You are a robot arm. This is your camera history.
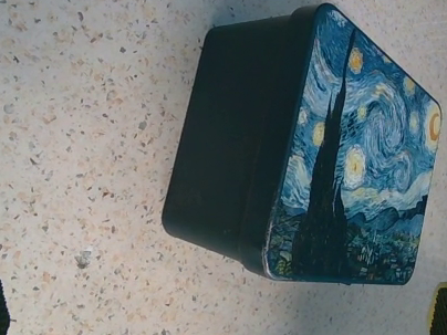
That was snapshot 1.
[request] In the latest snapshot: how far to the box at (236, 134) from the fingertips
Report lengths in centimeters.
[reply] 12.3 cm
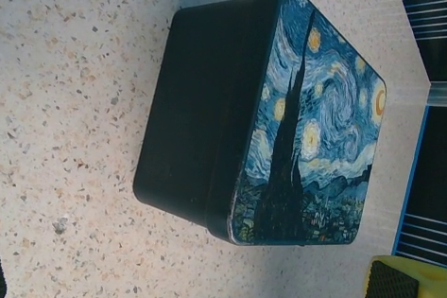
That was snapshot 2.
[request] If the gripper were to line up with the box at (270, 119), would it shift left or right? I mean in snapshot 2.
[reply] right
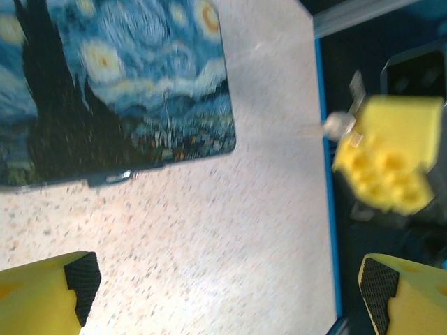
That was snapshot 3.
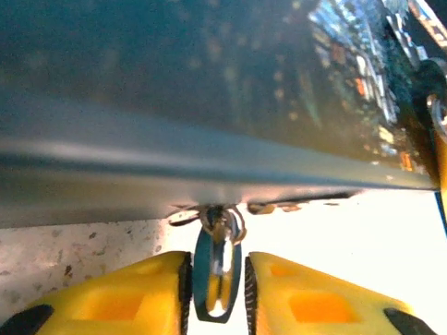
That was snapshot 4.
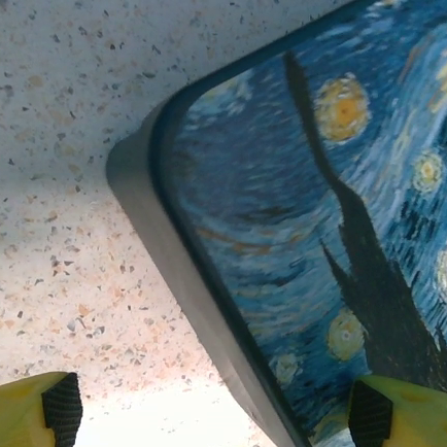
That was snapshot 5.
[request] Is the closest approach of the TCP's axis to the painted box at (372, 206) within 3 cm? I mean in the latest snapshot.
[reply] no
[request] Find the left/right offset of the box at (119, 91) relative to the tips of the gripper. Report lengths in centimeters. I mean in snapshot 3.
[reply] 6.1 cm left
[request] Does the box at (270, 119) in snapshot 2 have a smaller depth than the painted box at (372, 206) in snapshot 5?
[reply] no
